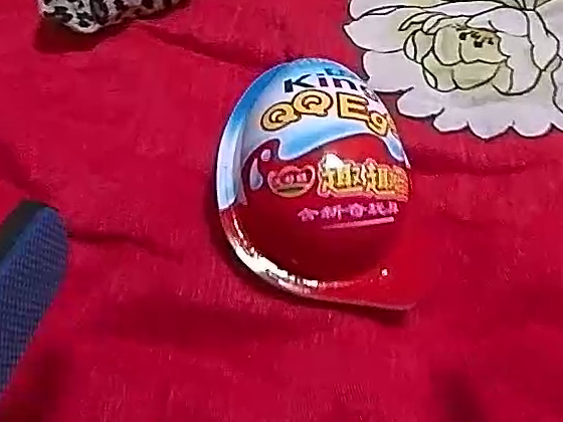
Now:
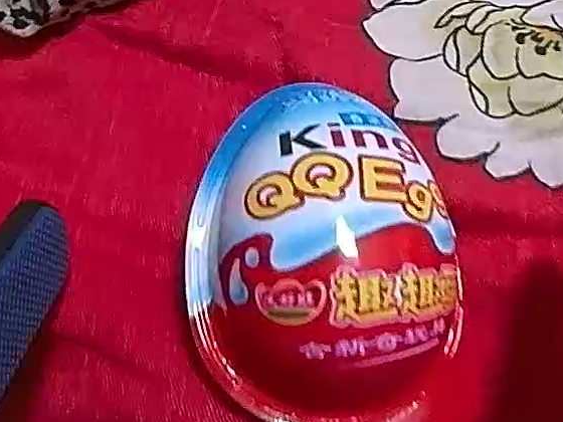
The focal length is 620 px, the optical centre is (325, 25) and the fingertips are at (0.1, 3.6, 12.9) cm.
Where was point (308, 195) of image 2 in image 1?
[303, 114]
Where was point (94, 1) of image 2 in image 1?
[140, 8]
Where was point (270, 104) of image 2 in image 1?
[276, 71]
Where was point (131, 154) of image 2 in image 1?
[171, 116]
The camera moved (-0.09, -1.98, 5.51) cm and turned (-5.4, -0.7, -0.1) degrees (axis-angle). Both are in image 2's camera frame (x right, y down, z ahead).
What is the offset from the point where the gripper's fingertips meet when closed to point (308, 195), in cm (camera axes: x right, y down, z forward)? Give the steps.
In image 1: (303, 114)
Lens distortion: small
With the camera's turn undone = (303, 114) rotated by (5.4, 0.7, 0.1) degrees = (311, 55)
Parallax in y = 55 − 195 = -140 px
Pixels from centre = 55 − 25 = 30 px
Depth = (focal length × move down − pixels from centre × move ahead) / parallax = (620 × (-1.98) − 30 × 5.51) / (-140) = (-1227.6 − 165.3) / (-140) = -1392.9 / (-140) = 9.9 cm
Right of the camera = (x − centre x) × depth / focal length = (308 − 325) × 9.9 / 620 = -0.3 cm
Down from the camera = (y − centre y) × depth / focal length = (195 − 25) × 9.9 / 620 = 2.7 cm
From the fingertips = (right, down, depth) − fingertips = (-0.3, 2.7, 9.9) − (0.1, 3.6, 12.9) = (-0.4, -0.9, -3.0) cm
Between the fingers? maybe
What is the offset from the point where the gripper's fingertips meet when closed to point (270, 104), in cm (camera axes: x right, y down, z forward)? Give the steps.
In image 1: (276, 71)
Lens distortion: small
With the camera's turn undone = (276, 71) rotated by (5.4, 0.7, 0.1) degrees = (284, 12)
Parallax in y = 12 − 104 = -92 px
Pixels from centre = 12 − 25 = -13 px
Depth = (focal length × move down − pixels from centre × move ahead) / parallax = (620 × (-1.98) − (-13) × 5.51) / (-92) = (-1227.6 − (-71.63)) / (-92) = -1155.97 / (-92) = 12.6 cm
Right of the camera = (x − centre x) × depth / focal length = (270 − 325) × 12.6 / 620 = -1.1 cm
Down from the camera = (y − centre y) × depth / focal length = (104 − 25) × 12.6 / 620 = 1.6 cm
From the fingertips = (right, down, depth) − fingertips = (-1.1, 1.6, 12.6) − (0.1, 3.6, 12.9) = (-1.2, -2.0, -0.3) cm
Between the fingers? no
